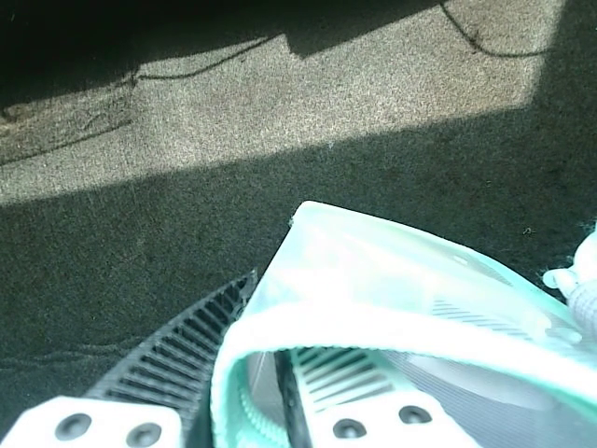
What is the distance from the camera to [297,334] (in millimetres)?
89

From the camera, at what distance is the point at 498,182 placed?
0.773 feet

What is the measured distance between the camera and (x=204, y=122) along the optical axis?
10.01 inches

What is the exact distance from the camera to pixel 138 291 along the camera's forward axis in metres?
0.268

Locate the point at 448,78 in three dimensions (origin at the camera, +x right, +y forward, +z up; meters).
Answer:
(0.086, 0.234, 0.077)

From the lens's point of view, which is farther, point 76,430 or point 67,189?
point 67,189

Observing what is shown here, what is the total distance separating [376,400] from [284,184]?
182 millimetres

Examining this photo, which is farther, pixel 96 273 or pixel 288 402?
pixel 96 273

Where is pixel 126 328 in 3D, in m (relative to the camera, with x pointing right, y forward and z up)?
(-0.106, 0.271, -0.070)

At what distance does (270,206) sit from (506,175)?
134 mm

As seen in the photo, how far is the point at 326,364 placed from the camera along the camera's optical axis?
0.093 meters

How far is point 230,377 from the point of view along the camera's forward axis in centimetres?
9.3

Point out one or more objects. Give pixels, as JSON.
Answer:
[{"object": "pouch", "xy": [392, 290]}]

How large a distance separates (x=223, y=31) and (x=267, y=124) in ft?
0.196

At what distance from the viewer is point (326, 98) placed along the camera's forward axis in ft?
0.802

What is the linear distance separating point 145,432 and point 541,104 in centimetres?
24.4

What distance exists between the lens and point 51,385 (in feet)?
0.926
